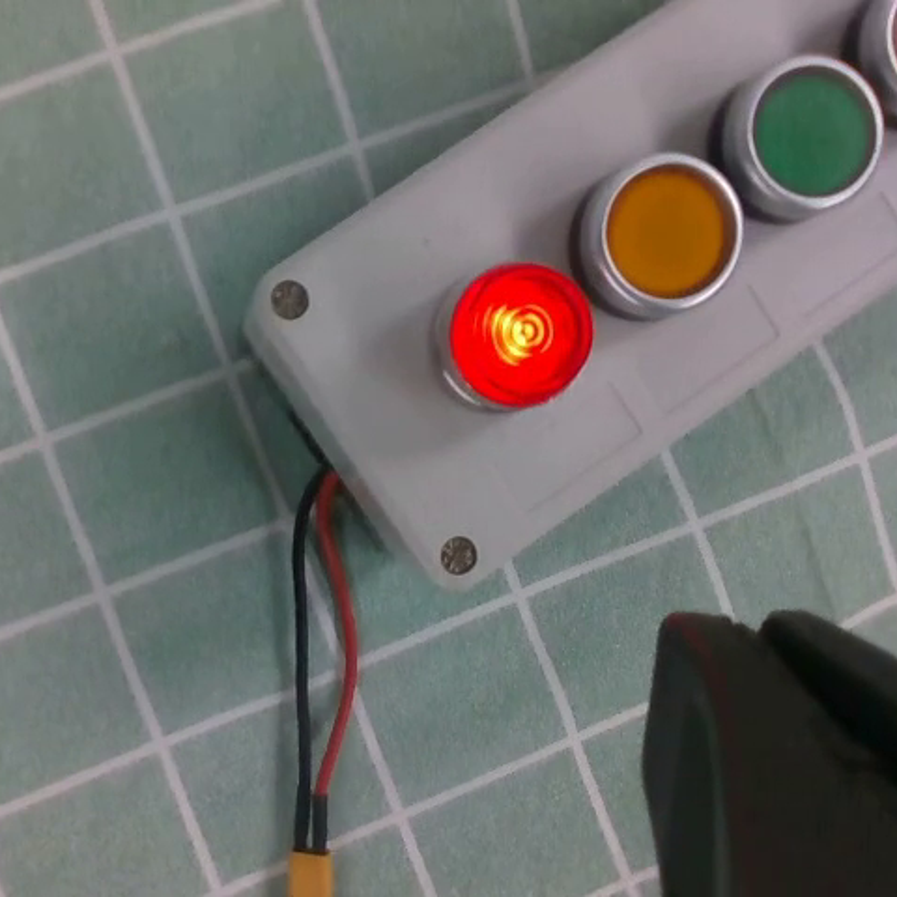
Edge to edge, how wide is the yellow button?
about 23 mm
